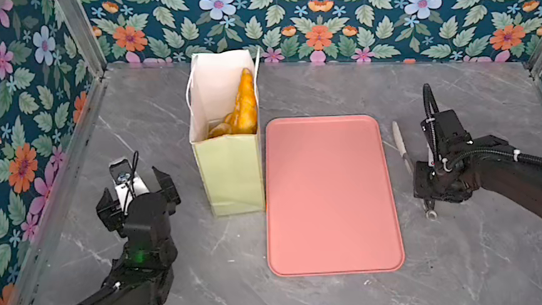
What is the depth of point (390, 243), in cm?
92.1
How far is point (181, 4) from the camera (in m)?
1.122
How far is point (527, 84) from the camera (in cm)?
119.1
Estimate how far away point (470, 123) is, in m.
1.157
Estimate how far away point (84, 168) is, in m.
1.051
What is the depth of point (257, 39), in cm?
120.8
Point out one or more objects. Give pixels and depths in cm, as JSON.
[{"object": "white and green paper bag", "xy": [231, 167], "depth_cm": 83.4}, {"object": "long braided bread", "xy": [243, 119], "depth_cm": 89.3}, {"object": "pink silicone tray", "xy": [332, 204], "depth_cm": 97.2}]
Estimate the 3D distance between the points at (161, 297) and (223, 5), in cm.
70.0
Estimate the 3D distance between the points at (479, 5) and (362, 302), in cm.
74.8
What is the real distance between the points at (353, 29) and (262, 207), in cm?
51.7
